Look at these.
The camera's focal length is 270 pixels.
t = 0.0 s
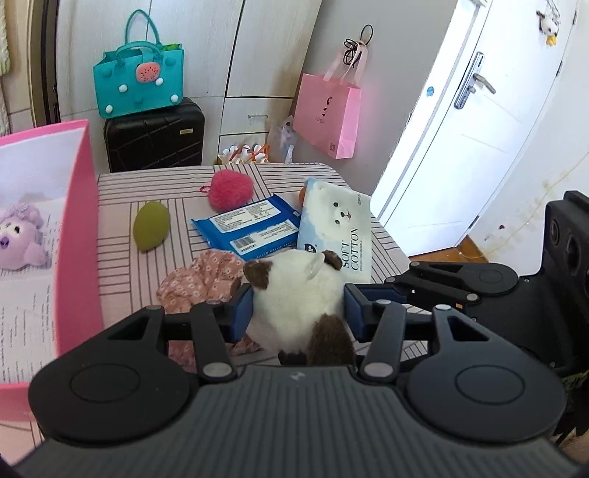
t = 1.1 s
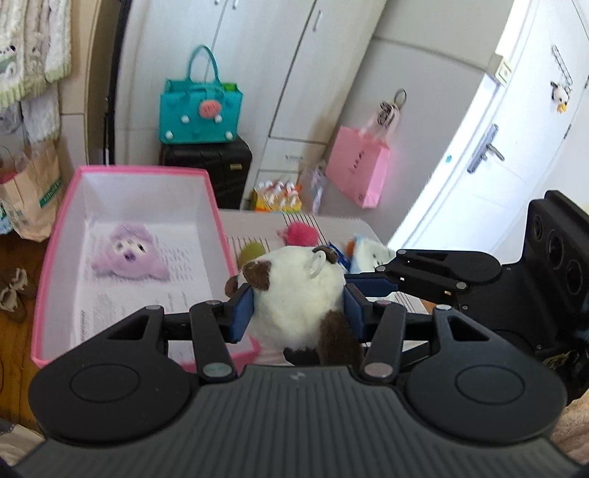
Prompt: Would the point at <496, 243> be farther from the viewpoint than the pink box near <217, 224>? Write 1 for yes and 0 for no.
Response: 1

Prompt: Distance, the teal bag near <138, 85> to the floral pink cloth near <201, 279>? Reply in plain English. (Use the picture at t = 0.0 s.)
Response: Around 30.6 inches.

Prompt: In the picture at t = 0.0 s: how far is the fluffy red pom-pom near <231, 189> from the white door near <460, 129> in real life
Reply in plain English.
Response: Somewhere around 34.8 inches.

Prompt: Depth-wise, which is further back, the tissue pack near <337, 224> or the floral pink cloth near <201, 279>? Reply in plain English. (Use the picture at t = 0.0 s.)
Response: The tissue pack is further.

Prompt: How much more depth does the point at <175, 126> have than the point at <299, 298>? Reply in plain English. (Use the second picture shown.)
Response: It's 28.4 inches farther away.

